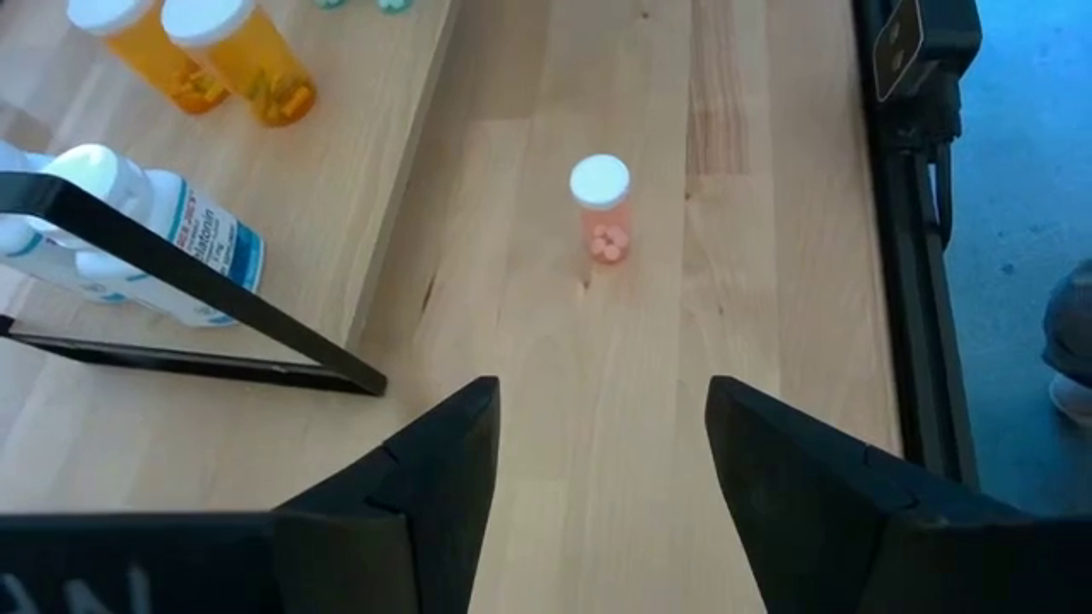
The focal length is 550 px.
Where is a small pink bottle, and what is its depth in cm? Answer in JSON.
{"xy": [598, 179], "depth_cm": 24.6}
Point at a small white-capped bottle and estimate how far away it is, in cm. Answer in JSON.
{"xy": [149, 195], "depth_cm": 21.5}
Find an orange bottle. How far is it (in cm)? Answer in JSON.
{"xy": [123, 33], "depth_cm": 27.9}
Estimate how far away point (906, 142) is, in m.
0.292
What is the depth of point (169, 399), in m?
0.311
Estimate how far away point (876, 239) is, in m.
0.282
